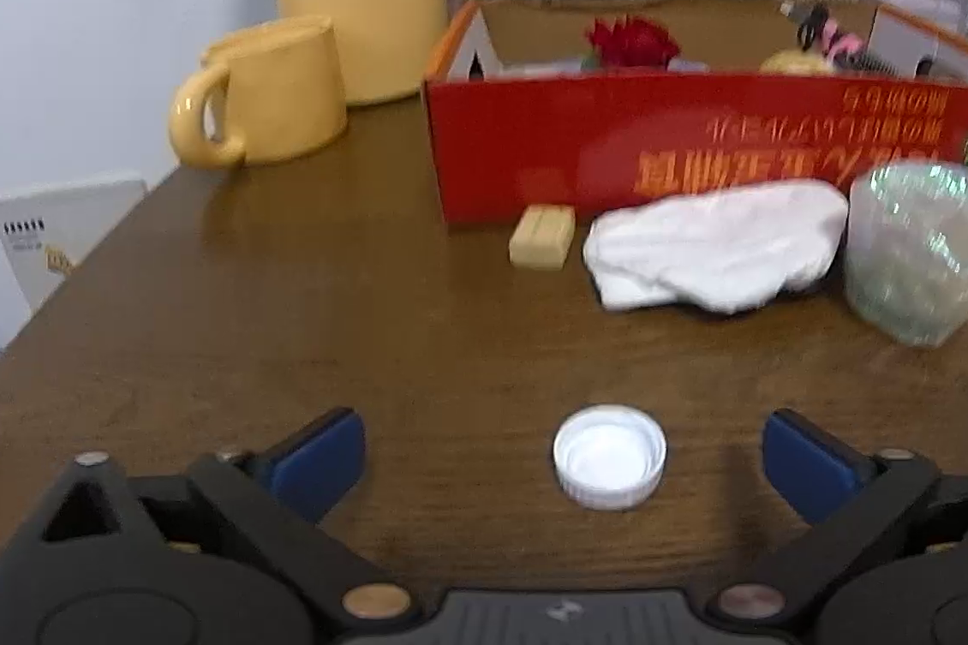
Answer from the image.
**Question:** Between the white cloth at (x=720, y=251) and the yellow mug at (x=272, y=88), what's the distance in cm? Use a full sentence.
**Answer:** The distance from the white cloth at (x=720, y=251) to the yellow mug at (x=272, y=88) is 29.1 cm.

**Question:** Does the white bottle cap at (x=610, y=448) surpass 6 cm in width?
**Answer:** No

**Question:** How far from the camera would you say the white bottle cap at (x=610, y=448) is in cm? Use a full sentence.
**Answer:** From the viewpoint of this photo, the white bottle cap at (x=610, y=448) is 16.9 cm away.

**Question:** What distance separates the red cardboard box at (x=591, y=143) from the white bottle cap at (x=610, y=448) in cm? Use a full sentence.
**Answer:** The actual distance between the red cardboard box at (x=591, y=143) and the white bottle cap at (x=610, y=448) is close to 14.1 cm.

